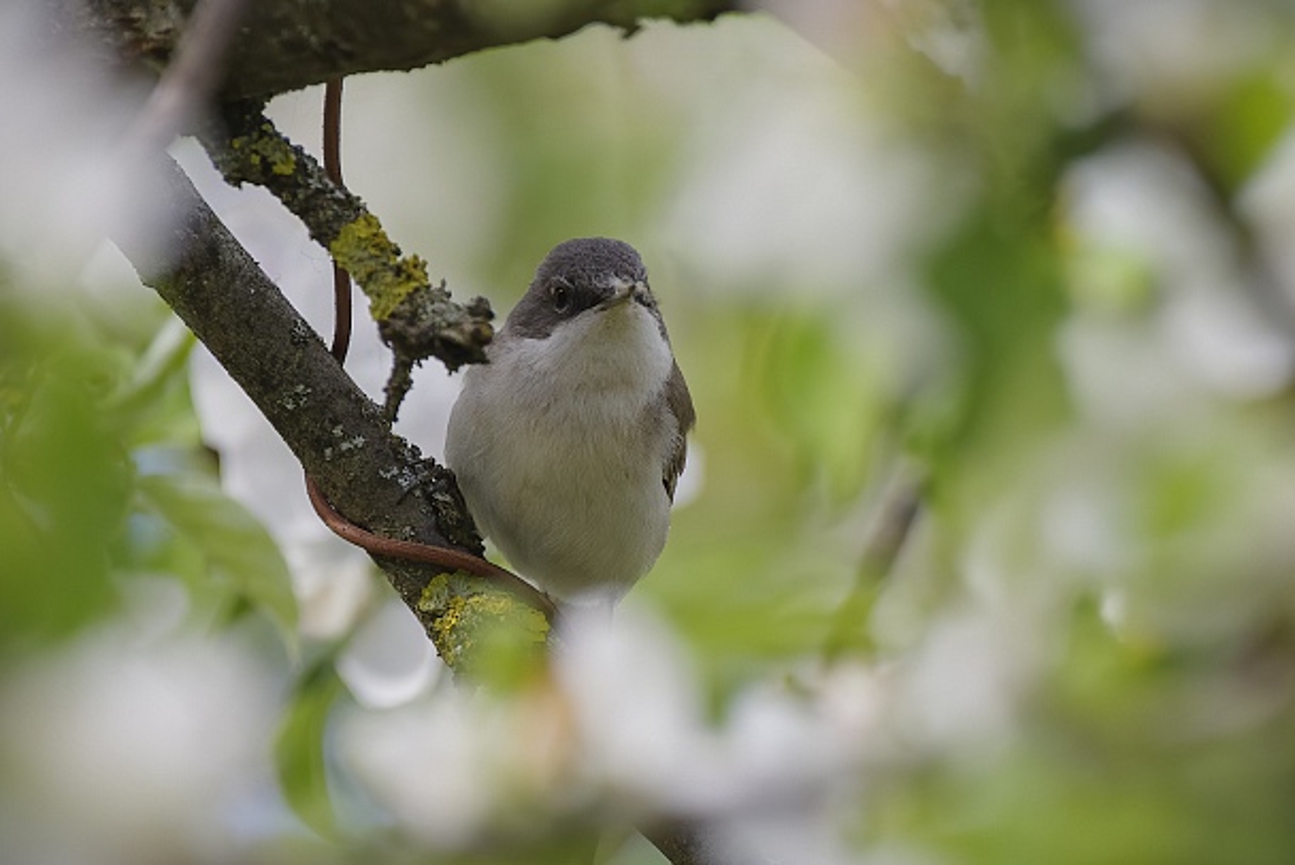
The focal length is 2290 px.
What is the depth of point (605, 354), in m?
0.726
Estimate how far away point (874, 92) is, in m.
0.334
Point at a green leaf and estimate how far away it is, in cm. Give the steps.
Location: (309, 748)
Opposite edges: (307, 825), (316, 665)
Span in pixels = sqrt((316 - 307)^2 + (825 - 665)^2) = 160 px
Real span ≈ 3.4 cm
Depth = focal length * real span / span in pixels = 2290 * 3.4 / 160 = 48.7 cm
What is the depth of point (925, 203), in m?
0.334
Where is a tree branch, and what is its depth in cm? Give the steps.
Location: (318, 412)
Opposite edges: (152, 173), (539, 646)
Span in pixels = sqrt((539 - 152)^2 + (646 - 173)^2) = 611 px
Real span ≈ 14.5 cm
Depth = focal length * real span / span in pixels = 2290 * 14.5 / 611 = 54.3 cm
